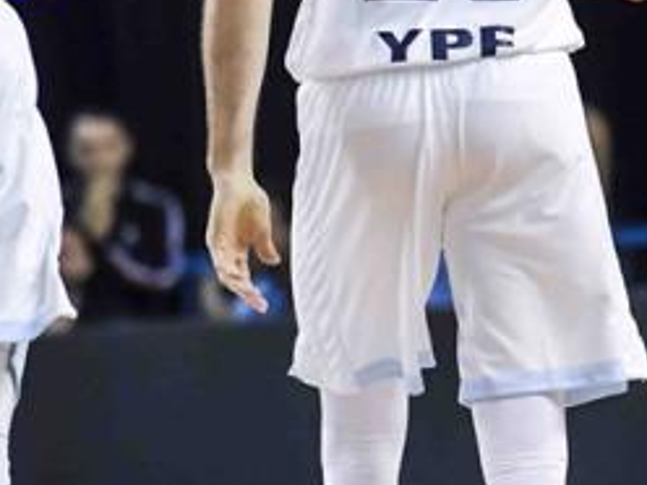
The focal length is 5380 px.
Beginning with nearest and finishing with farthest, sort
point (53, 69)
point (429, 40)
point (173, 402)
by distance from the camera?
point (429, 40)
point (173, 402)
point (53, 69)

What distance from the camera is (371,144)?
9604mm

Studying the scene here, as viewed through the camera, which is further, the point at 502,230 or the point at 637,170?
the point at 637,170

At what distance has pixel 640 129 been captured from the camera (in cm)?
2276

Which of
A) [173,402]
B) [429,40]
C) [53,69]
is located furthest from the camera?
[53,69]

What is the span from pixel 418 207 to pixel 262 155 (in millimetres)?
12002

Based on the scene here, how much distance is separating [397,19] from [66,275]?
8989 millimetres

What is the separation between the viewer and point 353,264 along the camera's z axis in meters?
9.67

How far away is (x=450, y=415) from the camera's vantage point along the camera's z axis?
664 inches

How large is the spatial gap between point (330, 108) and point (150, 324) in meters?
7.44

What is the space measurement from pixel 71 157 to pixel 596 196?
9.67m

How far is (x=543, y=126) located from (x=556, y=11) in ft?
0.88

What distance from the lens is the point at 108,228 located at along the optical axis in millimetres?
18931

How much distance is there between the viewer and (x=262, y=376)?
16.9 m

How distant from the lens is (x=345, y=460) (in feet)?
31.7

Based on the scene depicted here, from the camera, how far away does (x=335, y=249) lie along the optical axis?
31.8 feet

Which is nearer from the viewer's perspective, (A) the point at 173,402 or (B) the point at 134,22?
(A) the point at 173,402

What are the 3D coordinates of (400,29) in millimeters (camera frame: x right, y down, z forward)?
(137, -378, 9571)

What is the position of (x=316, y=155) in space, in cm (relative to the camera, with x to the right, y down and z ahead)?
(-1, -16, 973)

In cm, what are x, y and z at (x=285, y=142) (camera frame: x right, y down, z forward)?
(-15, -40, 2151)

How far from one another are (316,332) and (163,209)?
375 inches

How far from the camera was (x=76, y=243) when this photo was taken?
60.8 ft

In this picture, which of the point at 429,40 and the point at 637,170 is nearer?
the point at 429,40
